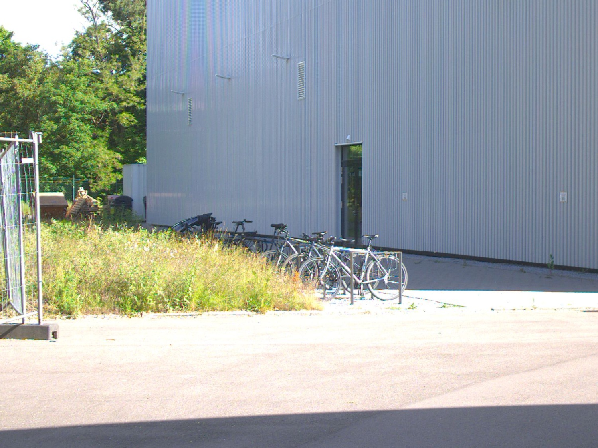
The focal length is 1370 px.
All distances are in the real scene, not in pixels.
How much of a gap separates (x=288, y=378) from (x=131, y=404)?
1.68 metres

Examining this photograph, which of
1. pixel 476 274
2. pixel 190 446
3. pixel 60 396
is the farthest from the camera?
pixel 476 274

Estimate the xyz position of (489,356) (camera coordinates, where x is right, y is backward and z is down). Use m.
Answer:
(1.74, -12.50, 1.20)

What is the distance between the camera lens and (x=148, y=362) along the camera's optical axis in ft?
39.7

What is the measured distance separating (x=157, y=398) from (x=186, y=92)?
52998mm

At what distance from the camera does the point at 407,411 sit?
9.40 meters

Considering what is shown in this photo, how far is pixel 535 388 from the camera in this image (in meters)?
10.6

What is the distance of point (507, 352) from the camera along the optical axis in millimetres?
12902

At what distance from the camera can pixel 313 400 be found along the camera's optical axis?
9.81 m

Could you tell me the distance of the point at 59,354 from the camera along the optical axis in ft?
40.9

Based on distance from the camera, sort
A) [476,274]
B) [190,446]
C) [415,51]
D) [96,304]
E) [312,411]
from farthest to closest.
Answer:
[415,51] → [476,274] → [96,304] → [312,411] → [190,446]

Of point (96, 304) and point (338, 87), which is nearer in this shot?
point (96, 304)

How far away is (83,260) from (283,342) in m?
5.95

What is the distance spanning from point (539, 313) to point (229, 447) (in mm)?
11125

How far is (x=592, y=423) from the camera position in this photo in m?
9.14

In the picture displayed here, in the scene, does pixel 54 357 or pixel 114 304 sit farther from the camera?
pixel 114 304

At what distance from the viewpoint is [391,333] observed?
14767mm

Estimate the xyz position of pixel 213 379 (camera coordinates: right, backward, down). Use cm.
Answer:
(-68, -1088, 122)

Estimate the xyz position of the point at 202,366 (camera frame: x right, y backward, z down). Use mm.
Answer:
(-817, -11652, 1204)

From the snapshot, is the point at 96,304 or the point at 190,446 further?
the point at 96,304

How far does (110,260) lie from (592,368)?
336 inches

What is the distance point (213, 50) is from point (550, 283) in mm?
34740

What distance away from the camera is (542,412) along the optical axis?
31.1 feet
